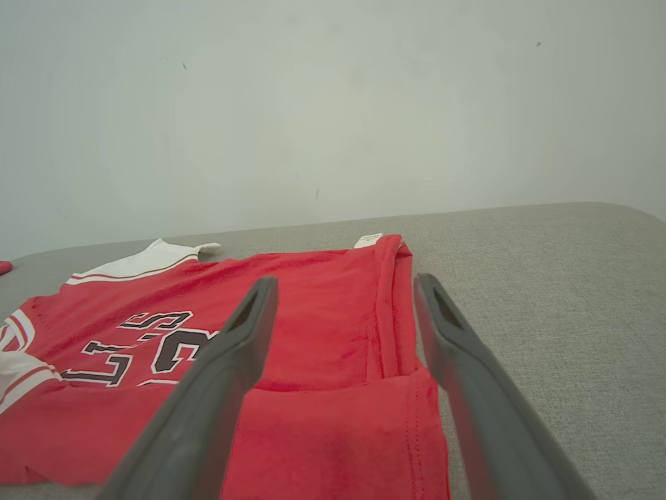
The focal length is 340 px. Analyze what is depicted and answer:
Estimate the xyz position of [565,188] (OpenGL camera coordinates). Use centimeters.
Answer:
(41.3, 10.9, -57.3)

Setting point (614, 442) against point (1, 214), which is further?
point (1, 214)

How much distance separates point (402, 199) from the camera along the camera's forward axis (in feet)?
2.07

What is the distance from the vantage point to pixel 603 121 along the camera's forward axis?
514mm

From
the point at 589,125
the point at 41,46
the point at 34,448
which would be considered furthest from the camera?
the point at 41,46

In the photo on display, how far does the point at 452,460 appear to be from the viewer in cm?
18.1

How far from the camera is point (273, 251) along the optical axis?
0.42 meters

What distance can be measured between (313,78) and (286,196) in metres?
0.21

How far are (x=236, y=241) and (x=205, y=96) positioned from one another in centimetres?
29.2

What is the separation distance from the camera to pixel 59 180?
72.7cm

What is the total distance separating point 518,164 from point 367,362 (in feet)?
1.63

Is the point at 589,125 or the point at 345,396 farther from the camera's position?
the point at 589,125

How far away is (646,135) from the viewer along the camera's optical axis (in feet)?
1.68

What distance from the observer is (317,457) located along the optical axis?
0.18m

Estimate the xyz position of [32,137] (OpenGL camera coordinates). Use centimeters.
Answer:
(-59.5, 22.2, -69.2)

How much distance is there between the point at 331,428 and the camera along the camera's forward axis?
189mm

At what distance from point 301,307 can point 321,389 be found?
0.09 m

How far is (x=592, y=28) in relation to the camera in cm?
46.1

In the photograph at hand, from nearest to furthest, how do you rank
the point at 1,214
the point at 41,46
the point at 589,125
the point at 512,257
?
the point at 512,257 < the point at 589,125 < the point at 41,46 < the point at 1,214

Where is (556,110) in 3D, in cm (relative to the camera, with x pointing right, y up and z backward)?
(36.1, 22.5, -51.9)

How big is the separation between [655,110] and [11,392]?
854 mm

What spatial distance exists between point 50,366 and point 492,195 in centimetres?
63.3
